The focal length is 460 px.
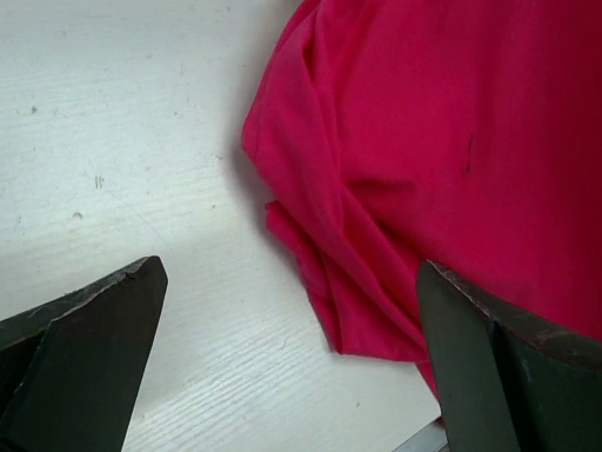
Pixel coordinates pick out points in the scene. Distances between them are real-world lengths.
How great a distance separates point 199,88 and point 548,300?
0.255 metres

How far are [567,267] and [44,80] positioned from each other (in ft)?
1.057

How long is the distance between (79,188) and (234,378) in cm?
12.3

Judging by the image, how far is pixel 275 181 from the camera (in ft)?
0.826

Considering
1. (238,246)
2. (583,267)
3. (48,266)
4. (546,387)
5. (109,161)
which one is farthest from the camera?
(583,267)

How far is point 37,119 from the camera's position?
220mm

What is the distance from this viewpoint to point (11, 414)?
0.076 metres

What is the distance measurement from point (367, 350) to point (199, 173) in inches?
5.54

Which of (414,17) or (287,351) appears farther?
(414,17)

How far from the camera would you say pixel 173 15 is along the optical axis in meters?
0.264

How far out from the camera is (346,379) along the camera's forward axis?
273 mm

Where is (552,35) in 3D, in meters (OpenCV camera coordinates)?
(0.158, -0.120, 0.285)

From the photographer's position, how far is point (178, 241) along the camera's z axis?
0.791 ft

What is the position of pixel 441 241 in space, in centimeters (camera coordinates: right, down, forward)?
(8.5, 0.9, 27.7)

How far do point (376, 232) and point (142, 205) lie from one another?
0.124m

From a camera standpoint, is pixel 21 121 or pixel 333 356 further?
pixel 333 356

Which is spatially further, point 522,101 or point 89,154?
point 522,101

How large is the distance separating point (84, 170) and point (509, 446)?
214 mm

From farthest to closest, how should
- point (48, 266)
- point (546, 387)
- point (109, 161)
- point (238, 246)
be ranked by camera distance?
1. point (238, 246)
2. point (109, 161)
3. point (48, 266)
4. point (546, 387)

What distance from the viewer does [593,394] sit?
2.27 inches

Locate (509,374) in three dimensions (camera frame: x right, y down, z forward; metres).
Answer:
(0.037, 0.026, 0.082)

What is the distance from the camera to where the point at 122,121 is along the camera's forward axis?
9.43 inches

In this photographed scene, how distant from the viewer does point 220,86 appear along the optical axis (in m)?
0.270
